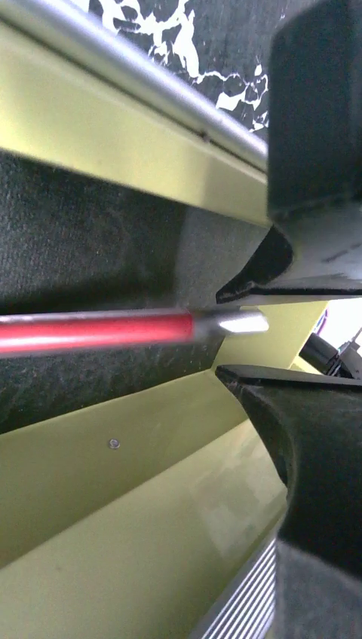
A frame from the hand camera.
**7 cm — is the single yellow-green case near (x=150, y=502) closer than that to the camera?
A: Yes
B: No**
B

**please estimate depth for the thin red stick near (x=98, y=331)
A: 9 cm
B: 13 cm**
B

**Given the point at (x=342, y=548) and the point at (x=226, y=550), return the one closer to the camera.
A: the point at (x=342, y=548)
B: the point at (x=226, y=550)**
A

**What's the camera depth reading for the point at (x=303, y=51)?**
3 cm

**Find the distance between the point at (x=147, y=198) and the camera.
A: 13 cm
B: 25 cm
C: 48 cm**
A

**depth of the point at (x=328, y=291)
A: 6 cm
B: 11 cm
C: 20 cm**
B

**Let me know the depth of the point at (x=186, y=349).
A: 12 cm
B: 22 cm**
B

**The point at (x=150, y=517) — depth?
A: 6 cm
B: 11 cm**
B

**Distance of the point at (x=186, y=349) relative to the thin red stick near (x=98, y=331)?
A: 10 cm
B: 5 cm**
A

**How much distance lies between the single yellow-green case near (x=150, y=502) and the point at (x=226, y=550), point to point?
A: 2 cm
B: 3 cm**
B

